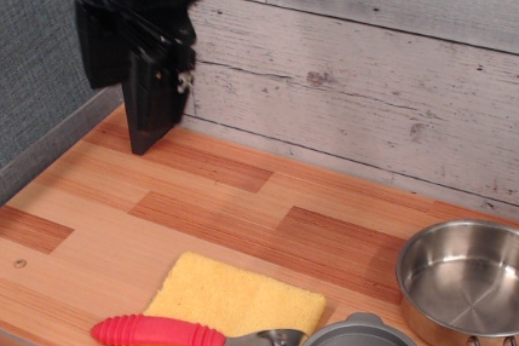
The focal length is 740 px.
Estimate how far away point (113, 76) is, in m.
0.441
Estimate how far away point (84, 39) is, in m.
0.415
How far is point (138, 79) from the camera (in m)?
0.384
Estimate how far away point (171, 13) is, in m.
0.375
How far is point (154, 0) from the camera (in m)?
0.375
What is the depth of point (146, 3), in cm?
37.4
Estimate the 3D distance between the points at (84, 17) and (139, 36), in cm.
4.0
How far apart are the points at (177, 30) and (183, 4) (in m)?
0.028
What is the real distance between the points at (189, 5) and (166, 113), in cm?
5.8
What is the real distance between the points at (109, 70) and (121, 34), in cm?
4.2
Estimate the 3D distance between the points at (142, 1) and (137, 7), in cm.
0.4
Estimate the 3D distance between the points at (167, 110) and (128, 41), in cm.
4.1
